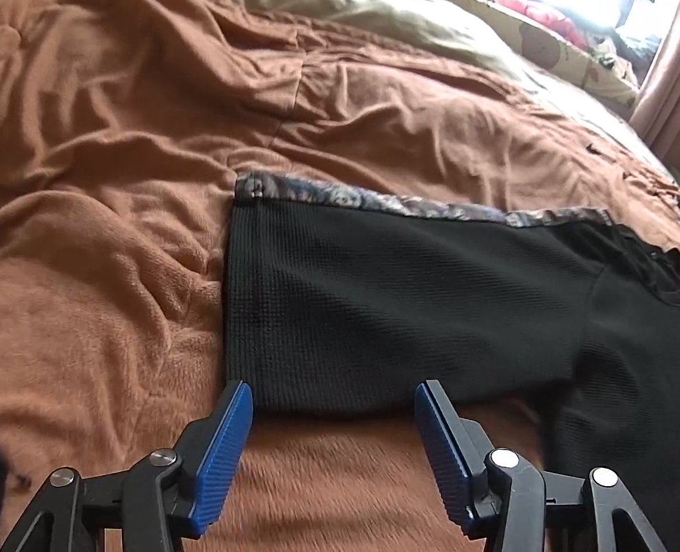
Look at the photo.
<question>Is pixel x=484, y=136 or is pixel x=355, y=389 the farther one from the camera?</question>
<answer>pixel x=484, y=136</answer>
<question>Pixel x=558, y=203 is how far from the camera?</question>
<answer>36.1 centimetres</answer>
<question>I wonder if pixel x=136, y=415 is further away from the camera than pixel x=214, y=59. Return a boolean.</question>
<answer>false</answer>
